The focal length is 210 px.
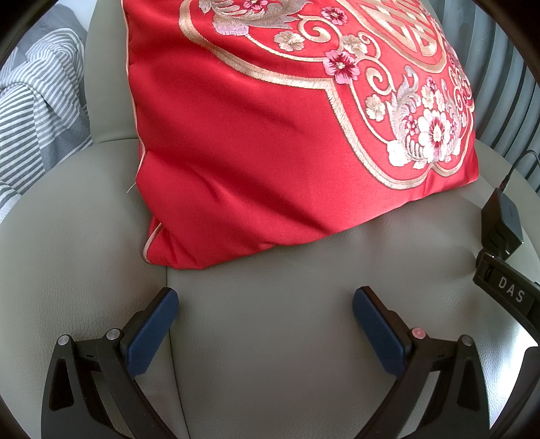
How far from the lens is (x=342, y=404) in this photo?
0.068 meters

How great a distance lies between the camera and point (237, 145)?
0.268 feet

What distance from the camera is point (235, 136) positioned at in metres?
0.080

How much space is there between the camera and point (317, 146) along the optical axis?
0.273 feet

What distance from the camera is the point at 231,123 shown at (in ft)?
0.255

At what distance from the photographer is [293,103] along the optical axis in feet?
0.238

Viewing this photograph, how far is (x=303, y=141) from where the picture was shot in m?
0.082

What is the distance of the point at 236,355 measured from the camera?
0.309ft

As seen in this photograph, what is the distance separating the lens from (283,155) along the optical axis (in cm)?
8.5
